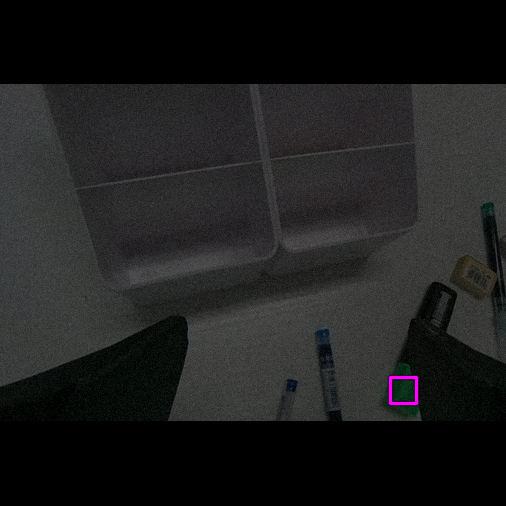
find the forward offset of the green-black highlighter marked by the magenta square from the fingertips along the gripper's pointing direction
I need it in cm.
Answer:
4.0
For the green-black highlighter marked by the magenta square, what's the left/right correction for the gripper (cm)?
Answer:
right by 7.3
